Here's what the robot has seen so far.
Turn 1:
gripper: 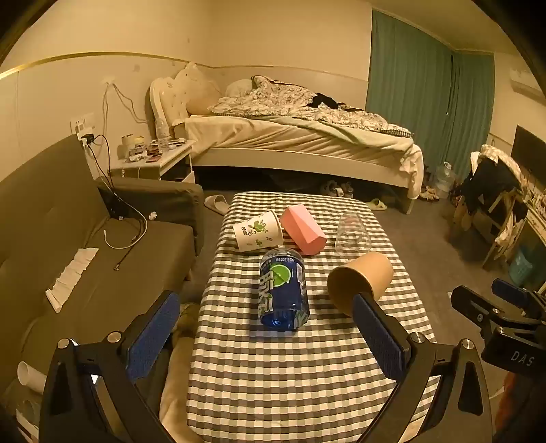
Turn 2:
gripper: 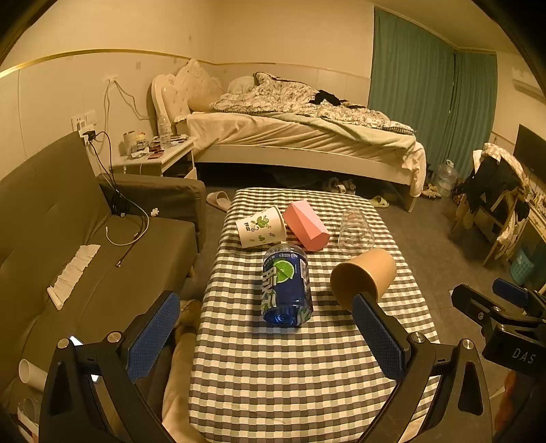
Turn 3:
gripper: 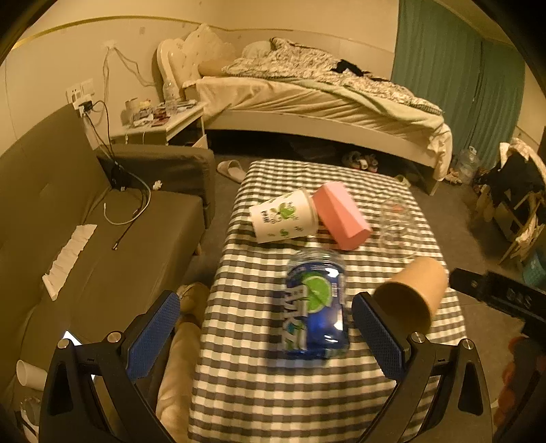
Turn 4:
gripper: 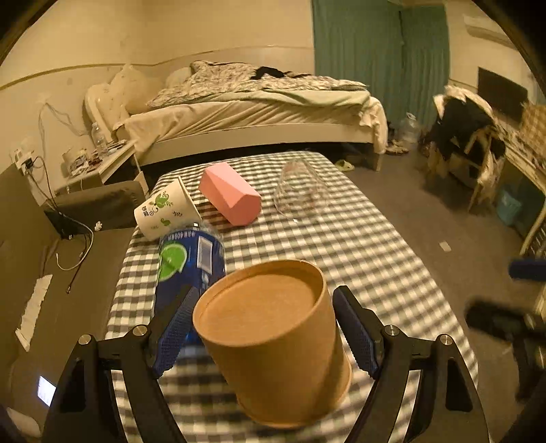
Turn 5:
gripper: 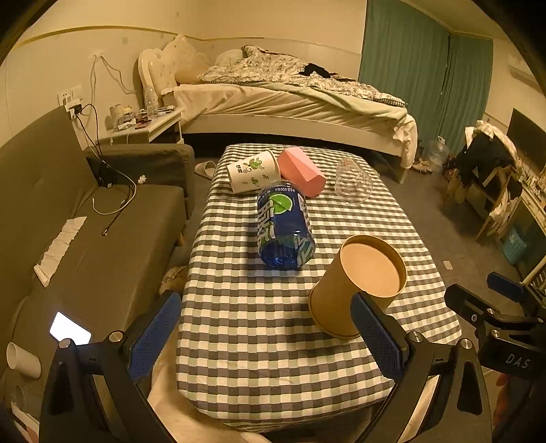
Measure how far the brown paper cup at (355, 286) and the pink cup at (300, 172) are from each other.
25.3 cm
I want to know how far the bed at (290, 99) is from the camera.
118.8 cm
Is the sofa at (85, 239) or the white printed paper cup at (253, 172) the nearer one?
the white printed paper cup
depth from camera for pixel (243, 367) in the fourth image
7.5 cm
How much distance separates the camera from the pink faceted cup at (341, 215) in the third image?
28.4 cm
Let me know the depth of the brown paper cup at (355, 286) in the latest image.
15.6 cm
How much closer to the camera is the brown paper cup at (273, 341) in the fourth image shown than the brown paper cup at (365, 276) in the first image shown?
18.9 cm
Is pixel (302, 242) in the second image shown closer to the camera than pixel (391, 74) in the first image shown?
yes
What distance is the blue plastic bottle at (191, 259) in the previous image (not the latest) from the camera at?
16.7 cm
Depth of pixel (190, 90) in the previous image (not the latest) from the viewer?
115.1 cm
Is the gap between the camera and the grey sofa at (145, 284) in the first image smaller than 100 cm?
yes
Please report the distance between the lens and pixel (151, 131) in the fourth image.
112.9 cm
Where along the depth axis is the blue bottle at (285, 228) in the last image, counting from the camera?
23.2 cm
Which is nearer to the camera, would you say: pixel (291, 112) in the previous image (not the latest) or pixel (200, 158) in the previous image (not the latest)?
pixel (291, 112) in the previous image (not the latest)
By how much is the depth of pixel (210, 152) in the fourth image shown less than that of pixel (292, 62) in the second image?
60.2 cm
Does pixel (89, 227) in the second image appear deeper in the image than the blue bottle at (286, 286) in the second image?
yes
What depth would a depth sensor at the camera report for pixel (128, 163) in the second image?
90.8 cm
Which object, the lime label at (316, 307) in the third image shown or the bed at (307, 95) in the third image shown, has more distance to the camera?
the bed
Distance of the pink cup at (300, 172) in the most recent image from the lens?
35.9 cm
